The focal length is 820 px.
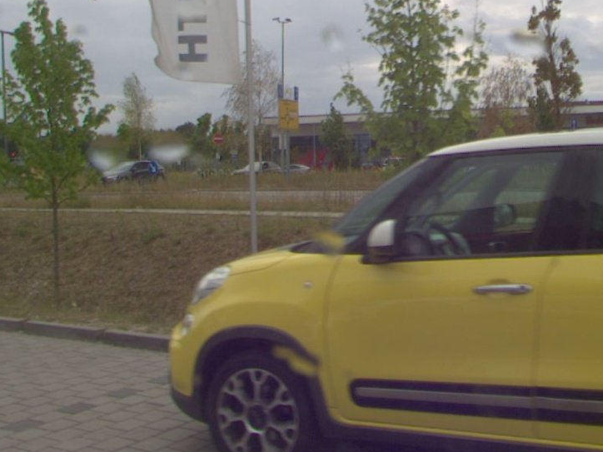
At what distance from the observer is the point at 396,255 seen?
3.68 m

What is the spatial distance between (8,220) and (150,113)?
1303 inches

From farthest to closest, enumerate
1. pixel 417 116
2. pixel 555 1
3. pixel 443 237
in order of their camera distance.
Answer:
pixel 555 1
pixel 417 116
pixel 443 237

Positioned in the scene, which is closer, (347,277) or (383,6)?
(347,277)

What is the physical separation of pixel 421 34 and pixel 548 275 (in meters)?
6.69

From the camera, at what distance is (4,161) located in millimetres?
14138

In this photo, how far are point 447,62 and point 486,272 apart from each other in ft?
22.6

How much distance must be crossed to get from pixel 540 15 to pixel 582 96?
6.94ft

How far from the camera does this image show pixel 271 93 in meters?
47.4

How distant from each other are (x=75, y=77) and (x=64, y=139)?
3.82 ft

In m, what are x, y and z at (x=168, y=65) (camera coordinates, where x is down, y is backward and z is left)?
(-2.38, -12.72, 2.00)

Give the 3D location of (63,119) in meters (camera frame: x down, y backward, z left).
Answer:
(-1.70, -13.83, 3.84)

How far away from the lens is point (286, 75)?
1832 inches

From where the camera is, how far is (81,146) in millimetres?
13654

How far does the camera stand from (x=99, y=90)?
574 inches

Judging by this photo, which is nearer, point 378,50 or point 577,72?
point 378,50

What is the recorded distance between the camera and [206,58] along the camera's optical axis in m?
12.8

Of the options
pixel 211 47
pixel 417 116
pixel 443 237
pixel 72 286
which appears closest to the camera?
pixel 443 237

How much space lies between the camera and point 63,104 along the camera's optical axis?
13694mm

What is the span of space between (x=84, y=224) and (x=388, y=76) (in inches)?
406

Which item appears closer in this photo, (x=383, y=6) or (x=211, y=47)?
(x=383, y=6)

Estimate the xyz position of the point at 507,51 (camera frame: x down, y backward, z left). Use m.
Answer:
(-8.41, -39.66, -10.37)

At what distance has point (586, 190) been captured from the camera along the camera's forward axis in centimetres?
343
